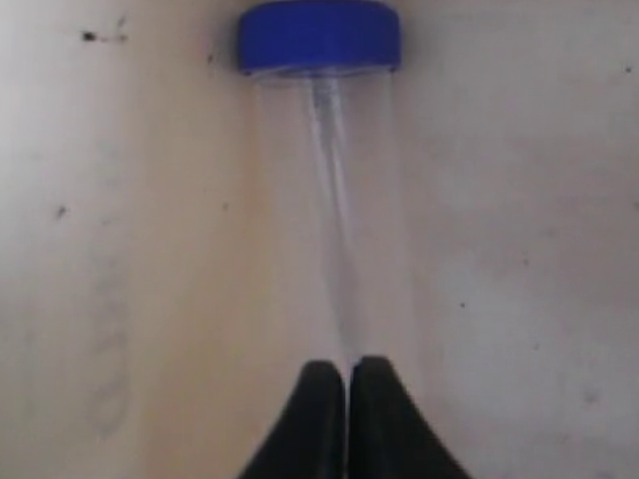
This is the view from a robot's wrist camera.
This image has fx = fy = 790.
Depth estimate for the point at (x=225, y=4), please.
16.4 cm.
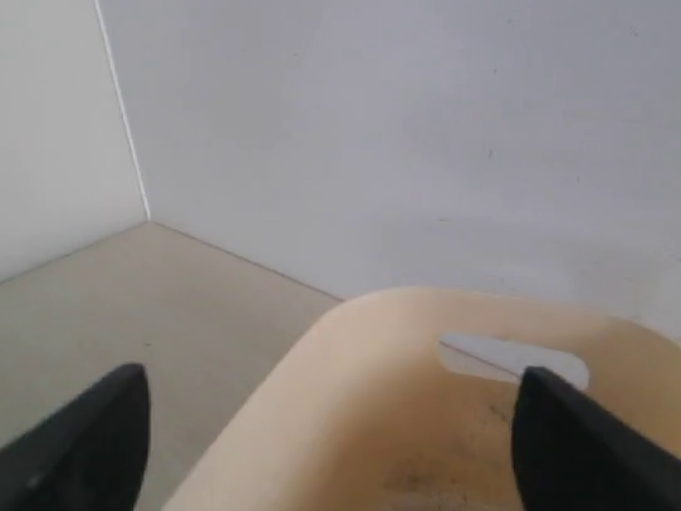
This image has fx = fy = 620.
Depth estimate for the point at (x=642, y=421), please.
29.8 cm.
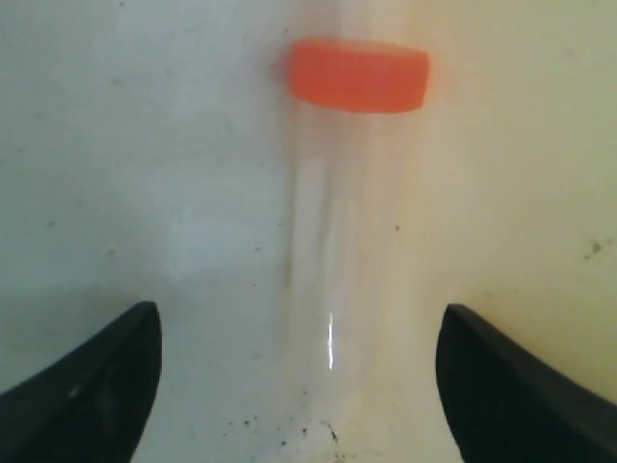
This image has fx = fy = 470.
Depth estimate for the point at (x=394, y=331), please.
15.7 cm.
